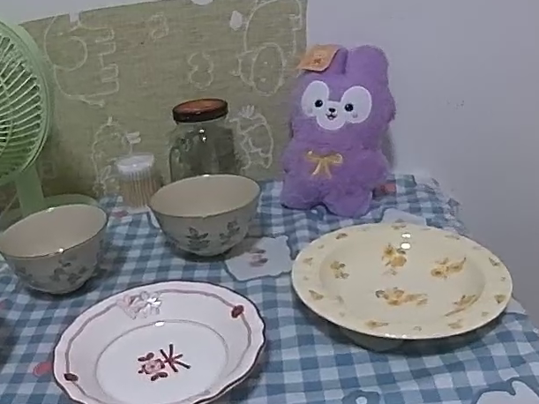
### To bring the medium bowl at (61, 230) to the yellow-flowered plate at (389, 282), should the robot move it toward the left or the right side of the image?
right

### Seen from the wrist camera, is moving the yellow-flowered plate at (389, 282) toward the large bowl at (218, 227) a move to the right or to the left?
left

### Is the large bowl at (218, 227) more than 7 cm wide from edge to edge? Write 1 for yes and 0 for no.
1

